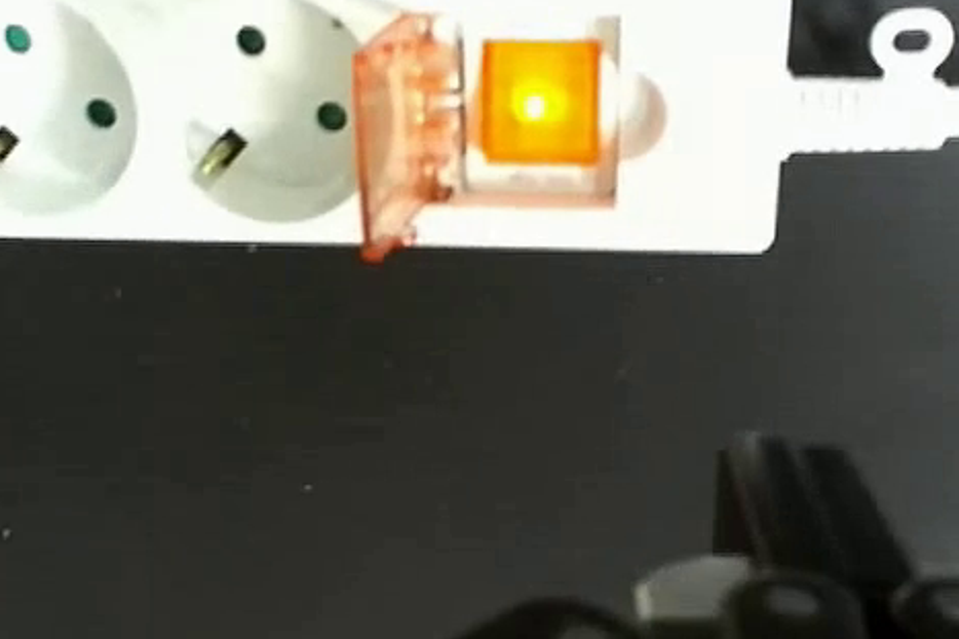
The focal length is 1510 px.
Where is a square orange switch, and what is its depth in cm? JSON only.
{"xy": [539, 72], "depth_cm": 25.4}
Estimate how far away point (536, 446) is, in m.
0.32
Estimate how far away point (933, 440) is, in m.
0.31
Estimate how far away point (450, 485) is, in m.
0.33
